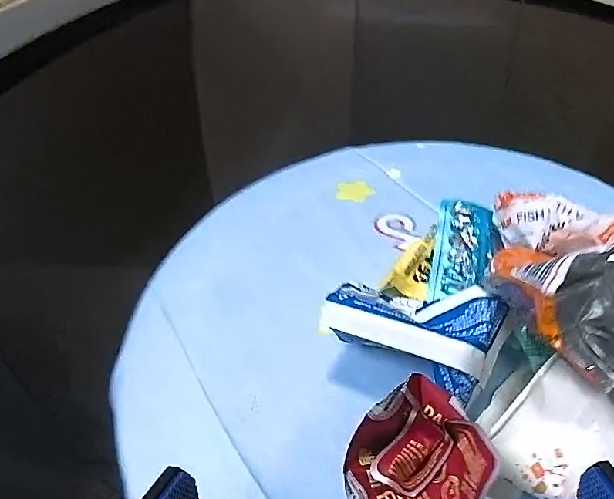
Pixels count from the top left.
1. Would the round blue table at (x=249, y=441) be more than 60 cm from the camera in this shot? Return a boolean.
false
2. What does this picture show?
It shows a heap of crumpled, colourful packaging on the right side of a rounded pale blue surface, with dark panels behind it.
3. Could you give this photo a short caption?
Colourful wrappers and packets are piled on a round light blue surface.
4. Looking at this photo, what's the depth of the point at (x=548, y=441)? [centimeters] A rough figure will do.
19
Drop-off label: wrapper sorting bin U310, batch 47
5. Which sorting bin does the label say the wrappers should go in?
The wrappers should go in sorting bin U310.
